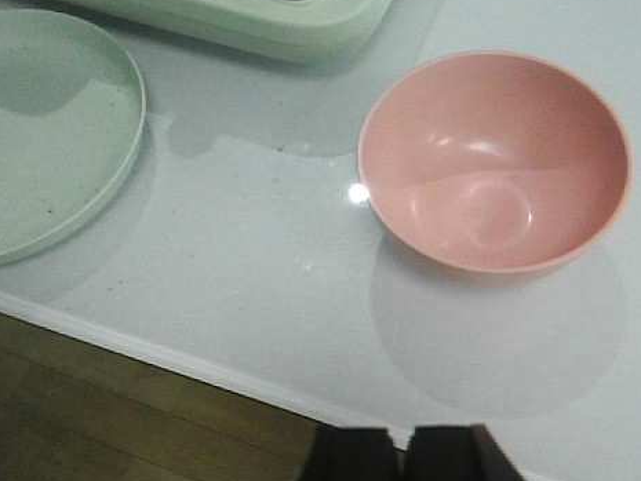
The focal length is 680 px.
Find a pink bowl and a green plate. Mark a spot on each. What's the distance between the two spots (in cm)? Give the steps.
Pink bowl: pixel (495, 157), depth ≈ 39.5 cm
Green plate: pixel (48, 93), depth ≈ 42.3 cm
Gap in the image plane ≈ 27.6 cm
Depth gap = 42.3 − 39.5 = 2.8 cm
Total distance = √(gap in the image plane² + depth gap²) = √(27.6² + 2.8²) = 27.7 cm
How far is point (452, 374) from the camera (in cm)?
34.9
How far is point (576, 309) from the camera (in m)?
0.365
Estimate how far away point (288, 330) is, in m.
0.360
